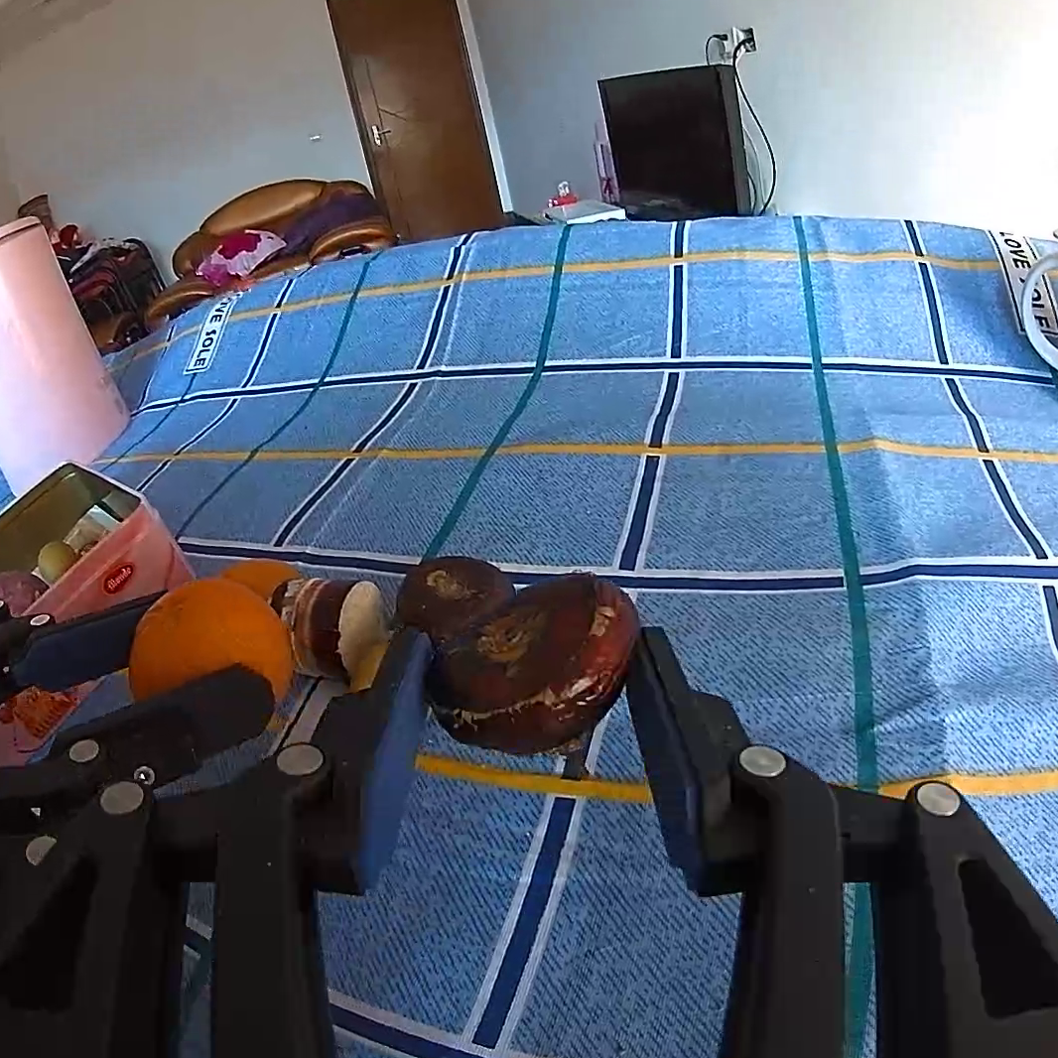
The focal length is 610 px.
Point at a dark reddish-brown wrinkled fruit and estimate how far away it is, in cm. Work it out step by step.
Position in the image: (530, 678)
Edge pixels: (448, 732), (634, 608)
Size in pixels = sqrt((634 - 448)^2 + (732 - 608)^2) = 224 px
Actual size ≈ 4.0 cm
Depth = focal length * actual size / size in pixels = 610 * 4.0 / 224 = 10.9 cm
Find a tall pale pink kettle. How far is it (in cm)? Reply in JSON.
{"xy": [34, 378], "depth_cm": 36.1}
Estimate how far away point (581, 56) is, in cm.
217.7
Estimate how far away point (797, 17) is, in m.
1.012
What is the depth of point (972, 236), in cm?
28.7
